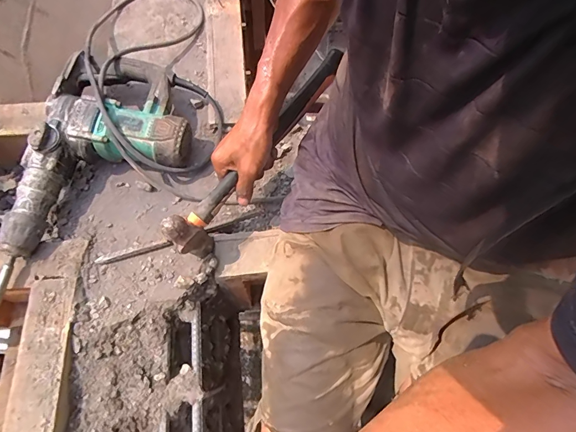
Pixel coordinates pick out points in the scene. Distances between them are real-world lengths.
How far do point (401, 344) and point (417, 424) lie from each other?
0.23 metres

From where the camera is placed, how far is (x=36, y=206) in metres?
0.52

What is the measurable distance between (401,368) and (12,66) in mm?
980

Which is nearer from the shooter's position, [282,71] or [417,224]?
[417,224]

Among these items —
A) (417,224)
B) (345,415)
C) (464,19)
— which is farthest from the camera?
(345,415)

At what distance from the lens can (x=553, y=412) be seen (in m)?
0.22

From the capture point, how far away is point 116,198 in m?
0.59

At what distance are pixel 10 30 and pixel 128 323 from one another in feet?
2.54

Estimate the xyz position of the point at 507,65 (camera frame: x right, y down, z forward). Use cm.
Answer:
(11.7, -8.1, 20.3)

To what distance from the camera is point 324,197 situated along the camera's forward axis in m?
0.44

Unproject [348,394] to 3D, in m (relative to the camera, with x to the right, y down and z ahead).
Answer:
(0.070, 0.207, 0.429)

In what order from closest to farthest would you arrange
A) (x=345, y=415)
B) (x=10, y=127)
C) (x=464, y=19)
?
(x=464, y=19)
(x=345, y=415)
(x=10, y=127)

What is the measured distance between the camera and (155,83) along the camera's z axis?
605 mm

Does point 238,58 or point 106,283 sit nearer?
point 106,283

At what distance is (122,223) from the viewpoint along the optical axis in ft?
1.88

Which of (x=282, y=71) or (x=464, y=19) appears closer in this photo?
(x=464, y=19)

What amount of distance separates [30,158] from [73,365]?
309 mm

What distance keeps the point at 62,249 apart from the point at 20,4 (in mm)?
705

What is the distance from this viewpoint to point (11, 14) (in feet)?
2.69

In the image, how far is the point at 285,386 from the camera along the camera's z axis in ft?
1.37

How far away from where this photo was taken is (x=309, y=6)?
0.43m

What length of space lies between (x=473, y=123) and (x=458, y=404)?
0.577ft

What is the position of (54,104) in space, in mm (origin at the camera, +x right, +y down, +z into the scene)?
(-373, -178, 562)
